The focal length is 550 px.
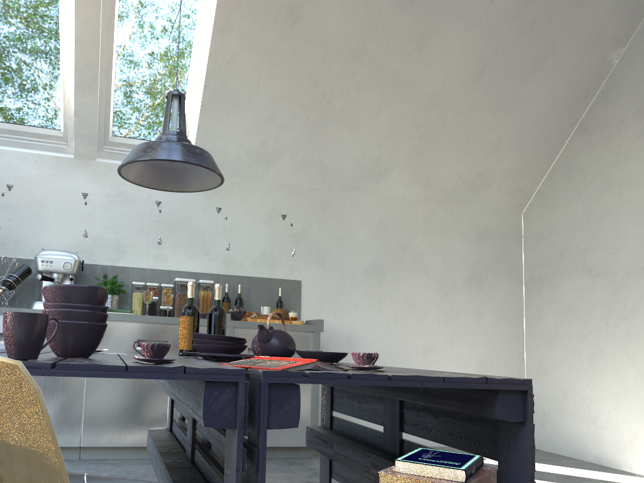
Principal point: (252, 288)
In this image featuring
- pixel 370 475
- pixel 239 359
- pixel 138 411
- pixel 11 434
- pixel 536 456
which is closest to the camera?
pixel 11 434

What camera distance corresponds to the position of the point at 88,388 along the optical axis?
12.9ft

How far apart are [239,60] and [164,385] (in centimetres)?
302

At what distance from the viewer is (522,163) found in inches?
208

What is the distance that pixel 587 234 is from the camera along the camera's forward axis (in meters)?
4.91

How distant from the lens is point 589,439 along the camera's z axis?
475 cm

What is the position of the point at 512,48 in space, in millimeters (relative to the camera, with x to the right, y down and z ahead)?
(2142, -1964, 4507)

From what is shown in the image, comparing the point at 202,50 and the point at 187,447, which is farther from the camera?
the point at 202,50

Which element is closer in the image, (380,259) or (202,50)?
(202,50)

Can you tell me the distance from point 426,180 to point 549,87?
1269 millimetres

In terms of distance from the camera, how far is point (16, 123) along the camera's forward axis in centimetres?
451

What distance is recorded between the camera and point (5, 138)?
451 centimetres

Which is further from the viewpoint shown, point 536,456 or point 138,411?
point 536,456

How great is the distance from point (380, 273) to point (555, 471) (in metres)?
2.14

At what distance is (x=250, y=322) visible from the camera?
4262 mm

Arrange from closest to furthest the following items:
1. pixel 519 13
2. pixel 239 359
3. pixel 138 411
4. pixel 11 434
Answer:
pixel 11 434 → pixel 239 359 → pixel 138 411 → pixel 519 13

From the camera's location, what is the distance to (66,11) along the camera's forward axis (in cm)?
399

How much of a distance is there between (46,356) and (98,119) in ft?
10.7

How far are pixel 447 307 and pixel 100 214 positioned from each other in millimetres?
3356

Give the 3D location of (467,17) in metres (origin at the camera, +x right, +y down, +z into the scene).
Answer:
(1.69, -2.11, 4.29)

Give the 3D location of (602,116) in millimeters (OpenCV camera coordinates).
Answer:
(3075, -1512, 4825)

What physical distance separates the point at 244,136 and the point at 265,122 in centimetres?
20

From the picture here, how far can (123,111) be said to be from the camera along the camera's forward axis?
457cm
